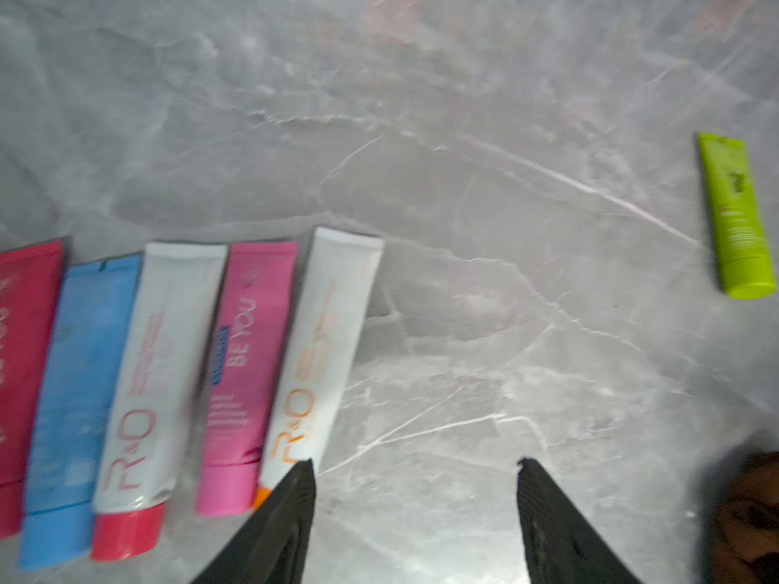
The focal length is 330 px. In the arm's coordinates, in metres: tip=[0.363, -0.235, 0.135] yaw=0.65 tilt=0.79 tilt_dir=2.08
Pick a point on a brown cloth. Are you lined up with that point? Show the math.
Brown cloth: at (777, 533)
Spot straight below the gripper: (399, 434)
Offset right in the image ≈ 0.246 m
Offset up in the image ≈ -0.059 m
Image right, in the arm's axes = (cos(yaw), sin(yaw)) = (cos(0.65), sin(0.65)) = (0.796, 0.605)
Image up, in the arm's axes = (-sin(yaw), cos(yaw)) = (-0.605, 0.796)
Move = offset right · image right + offset up · image up = 0.246 · (0.796, 0.605) + (-0.059) · (-0.605, 0.796) = (0.232, 0.102) m
New position = tip + move = (0.363, -0.235) + (0.232, 0.102) = (0.595, -0.133) m
Distance to move = √(0.232² + 0.102²) = 0.253 m
Lined up (within 0.02 m)? 0.253 ≥ 0.02, so no
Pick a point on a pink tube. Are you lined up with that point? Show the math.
Pink tube: at (257, 282)
Spot straight below the gripper: (399, 434)
Offset right in the image ≈ -0.092 m
Offset up in the image ≈ 0.086 m
Image right, in the arm's axes = (cos(yaw), sin(yaw)) = (cos(0.65), sin(0.65)) = (0.796, 0.605)
Image up, in the arm's axes = (-sin(yaw), cos(yaw)) = (-0.605, 0.796)
Move = offset right · image right + offset up · image up = -0.092 · (0.796, 0.605) + 0.086 · (-0.605, 0.796) = (-0.125, 0.013) m
New position = tip + move = (0.363, -0.235) + (-0.125, 0.013) = (0.238, -0.222) m
Distance to move = √((-0.125)² + 0.013²) = 0.126 m
Lined up (within 0.02 m)? 0.126 ≥ 0.02, so no
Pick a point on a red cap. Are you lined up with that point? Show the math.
Red cap: at (125, 533)
Spot straight below the gripper: (399, 434)
Offset right in the image ≈ -0.132 m
Offset up in the image ≈ -0.037 m
Image right, in the arm's axes = (cos(yaw), sin(yaw)) = (cos(0.65), sin(0.65)) = (0.796, 0.605)
Image up, in the arm's axes = (-sin(yaw), cos(yaw)) = (-0.605, 0.796)
Move = offset right · image right + offset up · image up = -0.132 · (0.796, 0.605) + (-0.037) · (-0.605, 0.796) = (-0.083, -0.109) m
New position = tip + move = (0.363, -0.235) + (-0.083, -0.109) = (0.280, -0.344) m
Distance to move = √((-0.083)² + (-0.109)²) = 0.137 m
Lined up (within 0.02 m)? 0.137 ≥ 0.02, so no
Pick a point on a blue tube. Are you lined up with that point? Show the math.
Blue tube: at (99, 289)
Spot straight below the gripper: (399, 434)
Offset right in the image ≈ -0.178 m
Offset up in the image ≈ 0.078 m
Image right, in the arm's axes = (cos(yaw), sin(yaw)) = (cos(0.65), sin(0.65)) = (0.796, 0.605)
Image up, in the arm's axes = (-sin(yaw), cos(yaw)) = (-0.605, 0.796)
Move = offset right · image right + offset up · image up = -0.178 · (0.796, 0.605) + 0.078 · (-0.605, 0.796) = (-0.189, -0.046) m
New position = tip + move = (0.363, -0.235) + (-0.189, -0.046) = (0.174, -0.281) m
Distance to move = √((-0.189)² + (-0.046)²) = 0.195 m
Lined up (within 0.02 m)? 0.195 ≥ 0.02, so no
